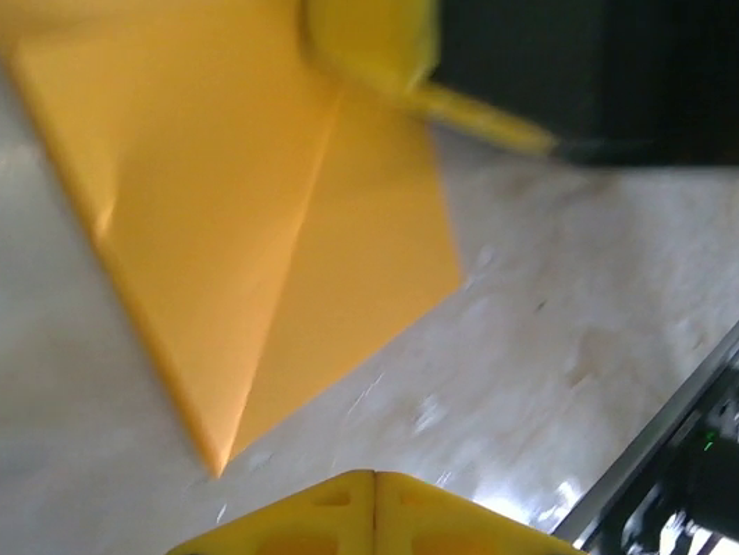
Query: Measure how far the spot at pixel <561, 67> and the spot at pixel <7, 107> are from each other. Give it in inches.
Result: 3.9
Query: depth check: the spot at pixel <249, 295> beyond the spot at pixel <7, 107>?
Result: Yep
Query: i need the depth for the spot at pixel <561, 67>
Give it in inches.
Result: 4.1
